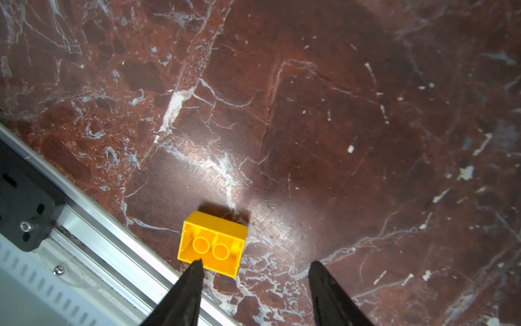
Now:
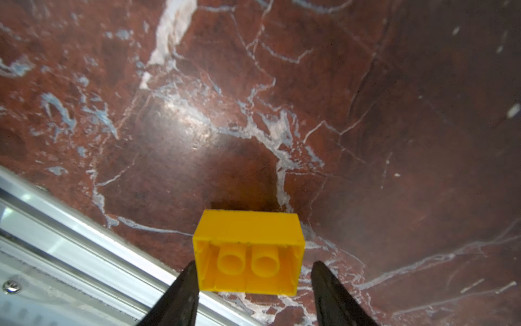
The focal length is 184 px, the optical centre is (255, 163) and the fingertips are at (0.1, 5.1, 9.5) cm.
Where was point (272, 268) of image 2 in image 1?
[224, 254]
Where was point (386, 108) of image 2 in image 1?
[280, 149]
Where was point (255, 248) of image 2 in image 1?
[216, 237]
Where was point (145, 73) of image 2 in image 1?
[156, 135]
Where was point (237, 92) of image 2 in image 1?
[201, 143]
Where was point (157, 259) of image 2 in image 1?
[154, 251]
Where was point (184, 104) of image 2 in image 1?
[175, 150]
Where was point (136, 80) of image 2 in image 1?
[152, 139]
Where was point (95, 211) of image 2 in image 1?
[120, 214]
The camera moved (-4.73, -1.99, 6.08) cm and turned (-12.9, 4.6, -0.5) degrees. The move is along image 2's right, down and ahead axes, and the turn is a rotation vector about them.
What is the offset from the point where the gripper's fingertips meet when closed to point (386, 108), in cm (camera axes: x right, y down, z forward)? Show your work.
In image 1: (280, 149)
Lens distortion: small
With the camera's turn undone = (280, 149) rotated by (12.9, -4.6, 0.5) degrees = (266, 106)
Disparity in x = 266 - 386 = -120 px
Pixels from centre = 266 - 255 = 11 px
Depth = (focal length * move right - pixels from centre * move ahead) / disparity = (184 * (-4.73) - 11 * 6.08) / (-120) = (-870.32 - 66.88) / (-120) = -937.2 / (-120) = 7.8 cm
Right of the camera = (x - centre x) * depth / focal length = (386 - 255) * 7.8 / 184 = 5.6 cm
Down from the camera = (y - centre y) * depth / focal length = (108 - 163) * 7.8 / 184 = -2.3 cm
From the fingertips = (right, down, depth) - fingertips = (5.6, -2.3, 7.8) - (0.1, 5.1, 9.5) = (5.5, -7.4, -1.7) cm
Between the fingers? no
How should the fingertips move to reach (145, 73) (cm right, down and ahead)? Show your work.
In image 1: (156, 135)
Lens distortion: small, but non-square pixels can throw off triangulation
Depth ≈ 7.6 cm
Right of the camera ≈ -4.5 cm
Down from the camera ≈ -3.5 cm
From the fingertips = (right, down, depth) - fingertips = (-4.5, -3.5, 7.6) - (0.1, 5.1, 9.5) = (-4.6, -8.6, -1.9) cm
Between the fingers? no
